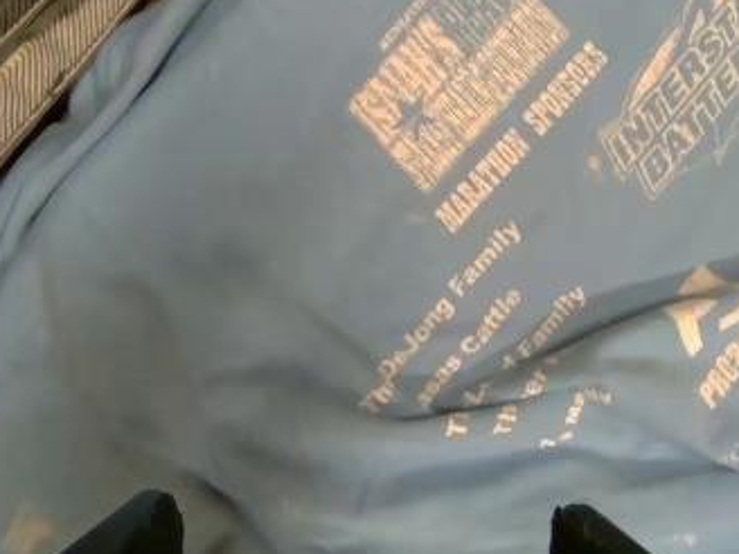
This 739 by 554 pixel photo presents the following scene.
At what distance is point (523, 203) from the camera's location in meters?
0.31

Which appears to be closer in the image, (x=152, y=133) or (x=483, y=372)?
(x=152, y=133)

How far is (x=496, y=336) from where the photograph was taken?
31.7cm

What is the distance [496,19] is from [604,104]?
5.9 centimetres

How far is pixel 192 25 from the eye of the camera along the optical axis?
0.966 feet

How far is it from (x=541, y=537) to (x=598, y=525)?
0.27m

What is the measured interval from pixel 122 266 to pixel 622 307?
21.4 cm

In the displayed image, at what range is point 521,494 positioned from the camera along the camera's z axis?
1.067 feet

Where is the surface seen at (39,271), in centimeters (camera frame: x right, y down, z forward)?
(-13.5, -0.2, 29.9)

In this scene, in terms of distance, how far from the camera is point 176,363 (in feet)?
1.01

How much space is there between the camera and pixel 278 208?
0.30 metres

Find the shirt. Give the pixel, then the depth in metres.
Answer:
[548,271], 0.316 metres

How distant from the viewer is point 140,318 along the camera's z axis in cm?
30.4

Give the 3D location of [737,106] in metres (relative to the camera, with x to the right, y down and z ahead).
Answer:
(0.160, -0.074, 0.316)

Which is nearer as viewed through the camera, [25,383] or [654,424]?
[25,383]

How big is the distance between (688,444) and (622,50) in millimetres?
177

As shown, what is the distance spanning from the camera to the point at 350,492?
0.32m
